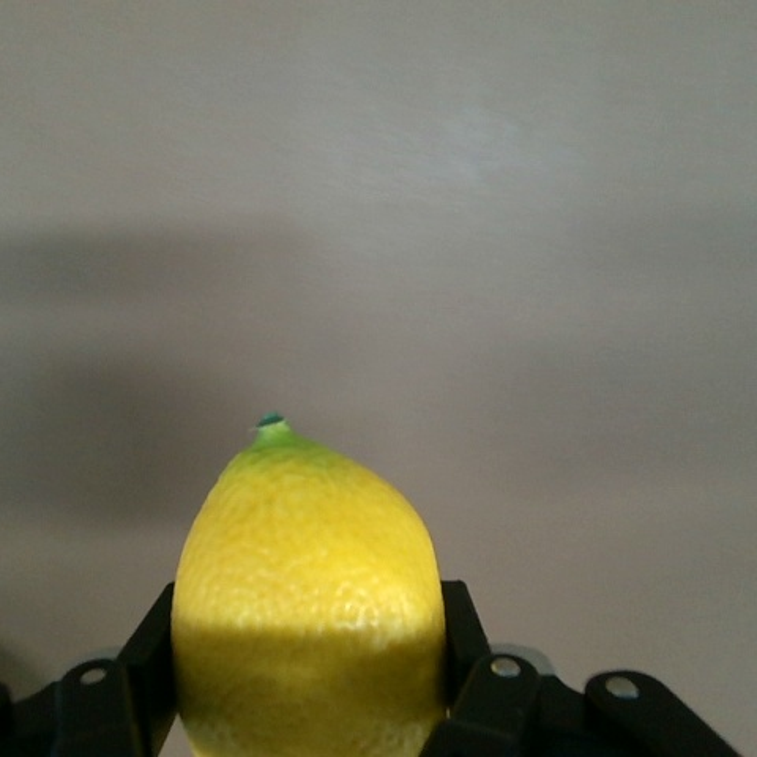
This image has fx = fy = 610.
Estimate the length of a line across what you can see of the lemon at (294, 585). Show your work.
Actual size ~ 5.7 cm
Edges: (175, 585), (439, 585)
Apparent size = 439 - 175 = 264 px
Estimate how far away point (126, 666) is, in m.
0.115
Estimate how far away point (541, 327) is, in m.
0.321
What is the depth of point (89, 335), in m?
0.293
